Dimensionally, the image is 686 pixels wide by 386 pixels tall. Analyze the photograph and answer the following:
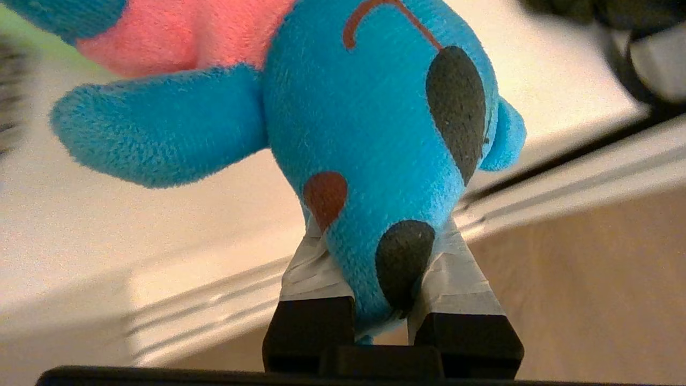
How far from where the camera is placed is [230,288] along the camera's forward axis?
0.709 metres

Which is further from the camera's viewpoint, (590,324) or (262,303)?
(590,324)

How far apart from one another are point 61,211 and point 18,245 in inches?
1.30

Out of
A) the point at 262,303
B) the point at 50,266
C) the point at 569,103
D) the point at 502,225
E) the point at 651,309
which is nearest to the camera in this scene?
the point at 50,266

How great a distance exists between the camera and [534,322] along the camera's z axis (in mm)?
912

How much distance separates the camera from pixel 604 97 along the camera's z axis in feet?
1.360

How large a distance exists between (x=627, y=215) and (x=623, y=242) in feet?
0.323

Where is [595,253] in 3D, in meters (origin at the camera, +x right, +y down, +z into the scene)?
(0.749, 0.165, 1.023)

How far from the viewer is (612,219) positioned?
1.075m

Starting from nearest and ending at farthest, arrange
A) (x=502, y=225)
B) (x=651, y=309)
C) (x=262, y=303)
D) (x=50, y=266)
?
(x=50, y=266)
(x=262, y=303)
(x=502, y=225)
(x=651, y=309)

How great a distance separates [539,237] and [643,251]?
1.239 ft

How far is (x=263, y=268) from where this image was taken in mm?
728

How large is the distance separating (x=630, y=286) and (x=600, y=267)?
109mm

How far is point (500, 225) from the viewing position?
865mm

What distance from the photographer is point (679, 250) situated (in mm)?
1103

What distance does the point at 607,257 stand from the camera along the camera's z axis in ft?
3.376

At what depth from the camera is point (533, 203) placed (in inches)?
28.80

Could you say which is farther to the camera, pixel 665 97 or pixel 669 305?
pixel 669 305

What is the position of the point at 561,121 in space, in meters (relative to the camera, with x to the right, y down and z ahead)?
(0.245, -0.085, 0.386)

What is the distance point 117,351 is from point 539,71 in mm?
672

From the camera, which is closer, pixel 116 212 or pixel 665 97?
pixel 116 212

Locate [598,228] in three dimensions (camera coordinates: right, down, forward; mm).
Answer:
(780, 93, 1052)

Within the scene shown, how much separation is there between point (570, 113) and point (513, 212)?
442 mm
